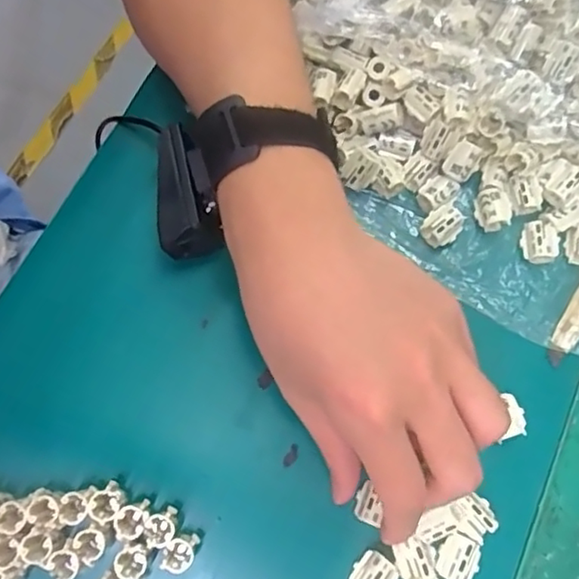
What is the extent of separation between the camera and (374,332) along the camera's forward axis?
0.240 metres

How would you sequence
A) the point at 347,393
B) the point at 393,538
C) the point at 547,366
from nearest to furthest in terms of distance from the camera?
the point at 347,393
the point at 393,538
the point at 547,366

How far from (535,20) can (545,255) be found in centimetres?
13.0

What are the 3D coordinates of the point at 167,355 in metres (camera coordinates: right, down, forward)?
(-0.067, 0.037, 0.333)

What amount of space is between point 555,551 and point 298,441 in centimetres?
13.8

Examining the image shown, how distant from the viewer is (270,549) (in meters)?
0.298

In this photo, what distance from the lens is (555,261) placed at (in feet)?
1.137

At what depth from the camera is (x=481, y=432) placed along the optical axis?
0.817 ft

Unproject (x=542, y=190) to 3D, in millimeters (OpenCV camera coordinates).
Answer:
(145, -57, 345)

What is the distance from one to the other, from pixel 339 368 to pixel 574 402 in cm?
15.9

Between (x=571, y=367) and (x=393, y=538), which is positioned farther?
(x=571, y=367)

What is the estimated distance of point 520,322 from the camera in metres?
0.328

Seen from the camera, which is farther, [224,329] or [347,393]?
[224,329]

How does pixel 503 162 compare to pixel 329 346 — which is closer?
pixel 329 346

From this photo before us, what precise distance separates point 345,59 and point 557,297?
184mm

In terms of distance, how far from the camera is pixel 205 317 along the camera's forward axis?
334 mm

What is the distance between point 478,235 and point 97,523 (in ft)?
0.835

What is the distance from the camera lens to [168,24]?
1.123 ft

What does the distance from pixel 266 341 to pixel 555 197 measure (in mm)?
189

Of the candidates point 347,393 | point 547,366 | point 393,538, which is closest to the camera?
point 347,393

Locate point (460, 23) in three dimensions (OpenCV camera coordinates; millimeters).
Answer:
(93, -144, 327)

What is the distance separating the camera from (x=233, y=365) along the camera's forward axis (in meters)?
0.325

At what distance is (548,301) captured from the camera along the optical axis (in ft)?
1.108
